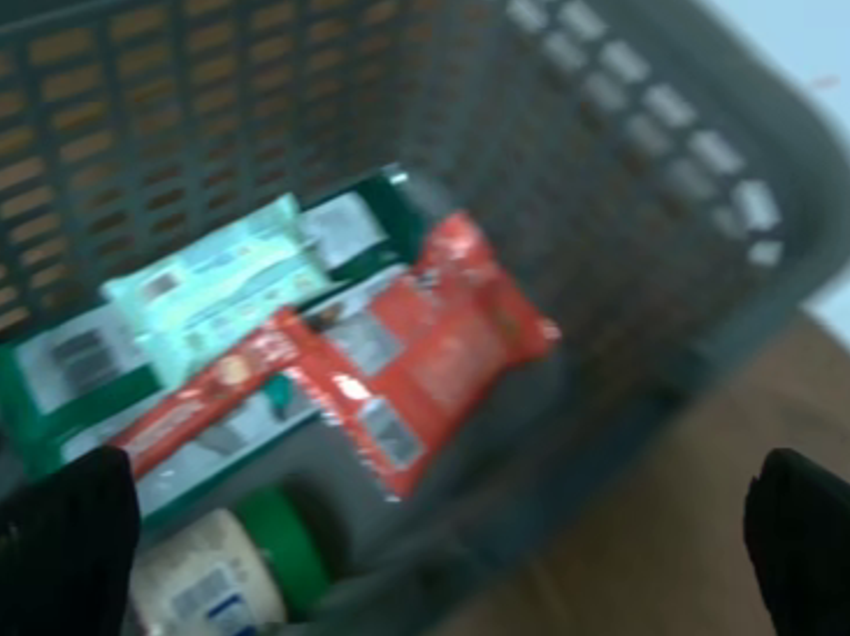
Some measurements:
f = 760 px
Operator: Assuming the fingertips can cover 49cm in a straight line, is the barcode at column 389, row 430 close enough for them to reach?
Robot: yes
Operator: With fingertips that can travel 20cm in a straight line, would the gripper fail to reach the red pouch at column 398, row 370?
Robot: yes
